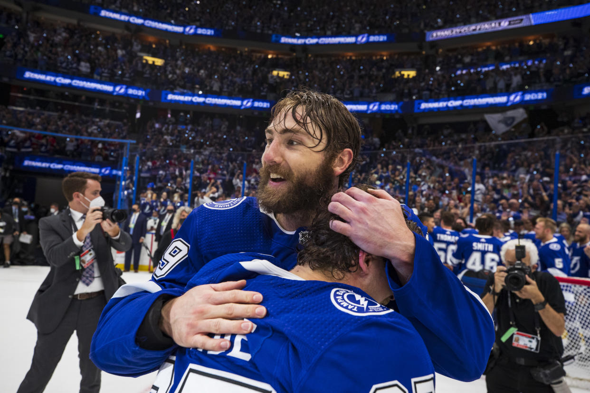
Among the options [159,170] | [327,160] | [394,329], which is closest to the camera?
[394,329]

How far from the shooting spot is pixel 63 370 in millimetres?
4453

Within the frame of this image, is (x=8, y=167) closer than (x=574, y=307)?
No

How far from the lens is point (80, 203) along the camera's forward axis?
369cm

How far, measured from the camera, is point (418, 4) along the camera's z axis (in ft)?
78.5

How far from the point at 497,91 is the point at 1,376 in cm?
1958

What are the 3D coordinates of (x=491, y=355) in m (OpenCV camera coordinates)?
(1.50, 1.21, 3.41)

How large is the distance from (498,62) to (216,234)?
71.5 ft

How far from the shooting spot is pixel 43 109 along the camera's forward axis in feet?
63.4

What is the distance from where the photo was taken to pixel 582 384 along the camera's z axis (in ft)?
15.9

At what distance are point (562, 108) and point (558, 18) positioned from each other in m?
3.63

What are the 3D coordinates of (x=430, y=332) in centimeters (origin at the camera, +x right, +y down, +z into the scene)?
(37, 37, 122)

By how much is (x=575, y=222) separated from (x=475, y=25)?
15.7m

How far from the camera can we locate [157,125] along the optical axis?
22656mm

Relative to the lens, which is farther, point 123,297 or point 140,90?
point 140,90

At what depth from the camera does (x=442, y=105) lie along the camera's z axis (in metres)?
20.0

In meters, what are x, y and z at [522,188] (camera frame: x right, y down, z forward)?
(4.12, -0.14, 8.08)

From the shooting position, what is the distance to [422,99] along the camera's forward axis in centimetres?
2084

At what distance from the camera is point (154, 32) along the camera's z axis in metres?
24.1

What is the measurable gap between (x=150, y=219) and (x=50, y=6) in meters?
16.5

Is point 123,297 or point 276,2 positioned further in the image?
point 276,2

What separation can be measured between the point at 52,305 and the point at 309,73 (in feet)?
73.2

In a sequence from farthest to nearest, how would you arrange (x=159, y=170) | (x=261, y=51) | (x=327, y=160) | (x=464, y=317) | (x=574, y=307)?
(x=261, y=51), (x=159, y=170), (x=574, y=307), (x=327, y=160), (x=464, y=317)
